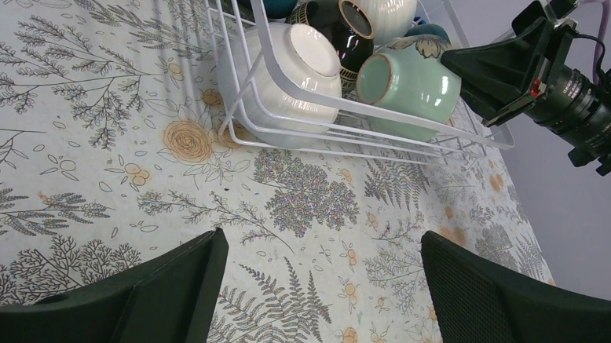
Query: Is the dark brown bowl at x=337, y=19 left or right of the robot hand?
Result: right
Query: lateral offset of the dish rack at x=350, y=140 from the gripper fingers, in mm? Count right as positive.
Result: 31
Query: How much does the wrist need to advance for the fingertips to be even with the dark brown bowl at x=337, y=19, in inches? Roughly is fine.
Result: 11
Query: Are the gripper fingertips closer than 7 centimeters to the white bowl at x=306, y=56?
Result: no
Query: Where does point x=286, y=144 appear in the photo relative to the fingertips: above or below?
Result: above
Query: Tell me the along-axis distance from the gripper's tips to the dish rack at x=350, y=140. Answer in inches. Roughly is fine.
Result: 9
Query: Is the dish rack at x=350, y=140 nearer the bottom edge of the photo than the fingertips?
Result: no
